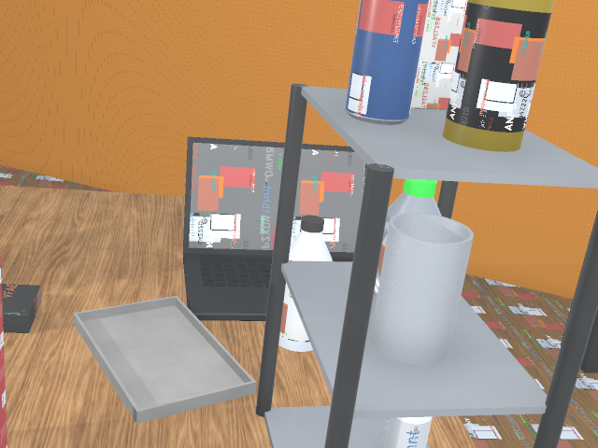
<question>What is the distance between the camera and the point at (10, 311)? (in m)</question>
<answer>approximately 0.93 m</answer>
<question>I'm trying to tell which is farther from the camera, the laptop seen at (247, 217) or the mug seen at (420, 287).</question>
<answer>the laptop</answer>
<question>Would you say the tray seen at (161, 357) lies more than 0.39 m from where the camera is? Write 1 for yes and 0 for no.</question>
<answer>1</answer>
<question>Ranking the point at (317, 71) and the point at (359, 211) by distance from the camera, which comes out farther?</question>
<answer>the point at (317, 71)</answer>
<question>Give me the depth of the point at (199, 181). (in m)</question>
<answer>approximately 1.20 m</answer>
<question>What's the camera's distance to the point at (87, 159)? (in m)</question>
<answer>approximately 3.42 m</answer>
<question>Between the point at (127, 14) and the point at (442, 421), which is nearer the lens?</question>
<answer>the point at (442, 421)</answer>
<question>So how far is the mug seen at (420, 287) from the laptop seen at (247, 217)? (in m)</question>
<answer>approximately 0.67 m</answer>
